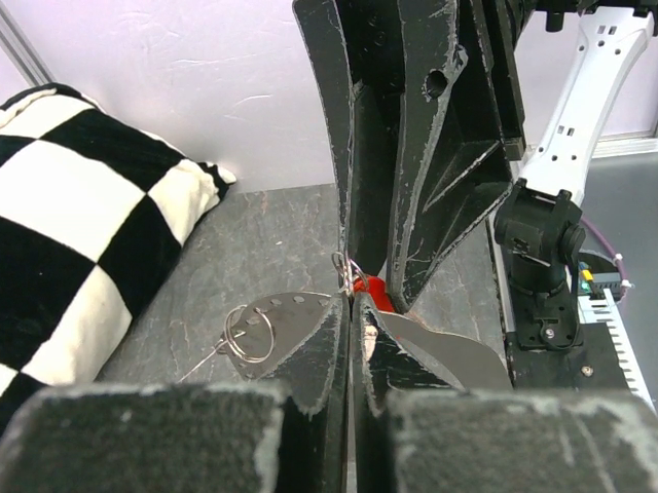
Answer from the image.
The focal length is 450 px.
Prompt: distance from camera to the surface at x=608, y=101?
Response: The depth is 0.42m.

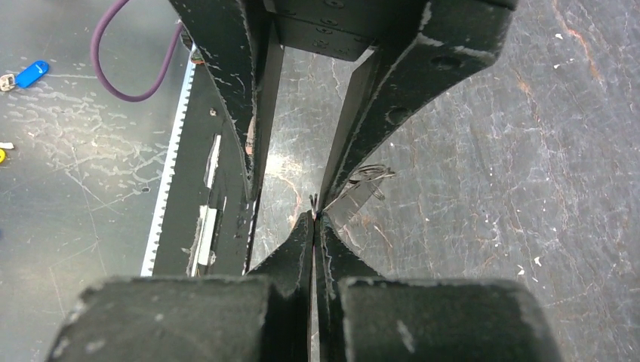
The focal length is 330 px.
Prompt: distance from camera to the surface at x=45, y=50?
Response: The depth is 0.46m.

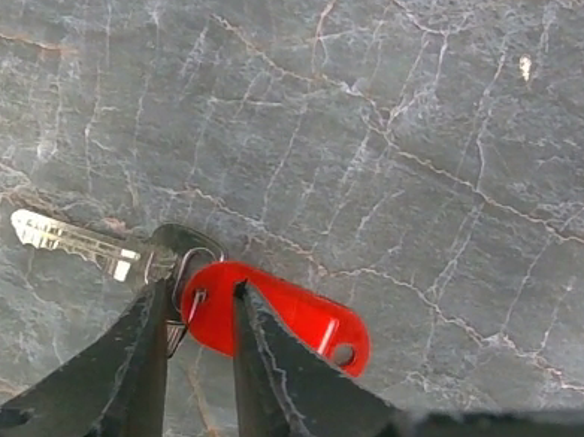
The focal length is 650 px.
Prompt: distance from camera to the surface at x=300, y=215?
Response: The depth is 0.16m.

